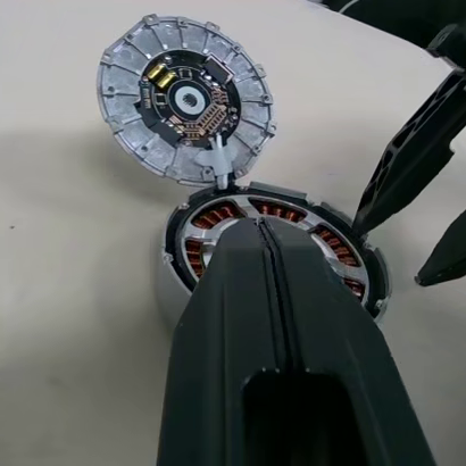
Input: If a loop walks image rows from top to bottom, which of the round silver-grey metal motor assembly or the lid does it hit first?
A) the round silver-grey metal motor assembly
B) the lid
Output: B
Input: If you swept your eyes up from the bottom edge of the picture, which of the lid or the round silver-grey metal motor assembly would you come to first?
A) the round silver-grey metal motor assembly
B) the lid
Output: A
